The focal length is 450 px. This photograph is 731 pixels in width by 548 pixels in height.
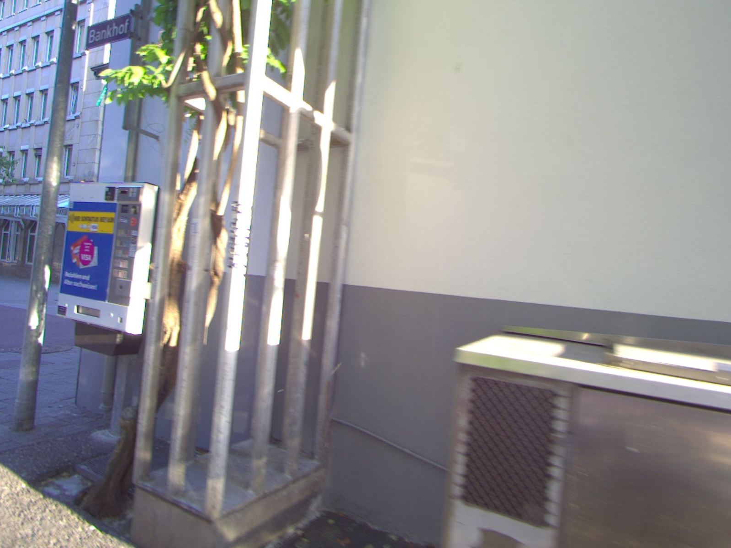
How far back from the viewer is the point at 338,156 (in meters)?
2.97

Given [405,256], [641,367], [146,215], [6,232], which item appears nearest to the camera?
[641,367]

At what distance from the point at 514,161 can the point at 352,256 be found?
1094 mm

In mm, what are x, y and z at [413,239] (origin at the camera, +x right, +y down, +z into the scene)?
(283, -194, 2664)

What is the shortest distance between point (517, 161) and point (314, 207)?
3.71ft

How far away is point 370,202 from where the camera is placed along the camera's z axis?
2838 millimetres

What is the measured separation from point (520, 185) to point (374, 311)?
1.08 metres

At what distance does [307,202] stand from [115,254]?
1.49m

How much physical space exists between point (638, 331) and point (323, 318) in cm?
175

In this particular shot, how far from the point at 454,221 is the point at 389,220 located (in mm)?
414

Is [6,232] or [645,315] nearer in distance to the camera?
[645,315]

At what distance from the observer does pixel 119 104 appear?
2.61m

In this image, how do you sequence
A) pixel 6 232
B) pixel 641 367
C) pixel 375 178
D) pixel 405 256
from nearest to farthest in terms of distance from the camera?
pixel 641 367, pixel 405 256, pixel 375 178, pixel 6 232

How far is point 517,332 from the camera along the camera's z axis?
91.7 inches

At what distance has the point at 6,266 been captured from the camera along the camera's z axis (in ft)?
83.1

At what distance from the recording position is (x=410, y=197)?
2705mm

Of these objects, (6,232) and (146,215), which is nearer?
(146,215)

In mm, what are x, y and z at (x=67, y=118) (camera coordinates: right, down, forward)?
(-2391, -1201, 3685)

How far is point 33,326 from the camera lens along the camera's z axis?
31.0 feet

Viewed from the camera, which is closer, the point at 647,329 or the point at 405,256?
the point at 647,329

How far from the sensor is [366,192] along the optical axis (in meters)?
2.86

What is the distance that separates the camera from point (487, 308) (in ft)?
7.94

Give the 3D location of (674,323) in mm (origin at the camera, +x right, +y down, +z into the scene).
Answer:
(1394, 215, 2012)
